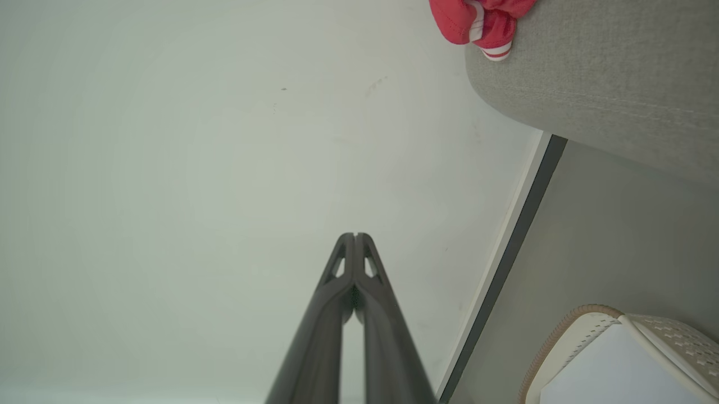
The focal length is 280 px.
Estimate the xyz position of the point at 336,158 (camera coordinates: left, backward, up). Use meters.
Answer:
(0.045, -0.567, 0.135)

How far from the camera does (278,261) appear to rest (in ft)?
2.23

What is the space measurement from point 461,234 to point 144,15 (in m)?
0.76

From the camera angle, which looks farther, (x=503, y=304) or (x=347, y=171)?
(x=503, y=304)

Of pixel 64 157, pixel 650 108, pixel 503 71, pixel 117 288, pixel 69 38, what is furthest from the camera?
pixel 117 288

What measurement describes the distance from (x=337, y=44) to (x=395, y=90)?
0.13 meters

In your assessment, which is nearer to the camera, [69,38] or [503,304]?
[69,38]

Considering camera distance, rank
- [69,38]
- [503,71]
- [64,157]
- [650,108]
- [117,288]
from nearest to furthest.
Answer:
[650,108], [503,71], [69,38], [64,157], [117,288]

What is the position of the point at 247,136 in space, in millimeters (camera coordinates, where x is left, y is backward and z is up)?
(218, -540, 172)

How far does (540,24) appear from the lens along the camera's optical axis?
0.689ft

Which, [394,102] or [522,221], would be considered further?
[522,221]

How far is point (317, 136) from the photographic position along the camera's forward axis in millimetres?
545

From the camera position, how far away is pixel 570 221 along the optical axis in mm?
573

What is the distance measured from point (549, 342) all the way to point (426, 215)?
1.092 feet

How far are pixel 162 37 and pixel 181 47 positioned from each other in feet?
0.11

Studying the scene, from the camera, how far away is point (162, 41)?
458 millimetres

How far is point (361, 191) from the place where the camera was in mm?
602

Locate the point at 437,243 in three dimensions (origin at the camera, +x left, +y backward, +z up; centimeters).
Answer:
(-19.6, -67.4, -5.0)

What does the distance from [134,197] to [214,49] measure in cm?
36.3

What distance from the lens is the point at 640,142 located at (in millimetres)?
176

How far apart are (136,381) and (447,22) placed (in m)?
1.25

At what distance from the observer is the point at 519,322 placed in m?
0.71

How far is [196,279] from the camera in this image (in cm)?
69.4
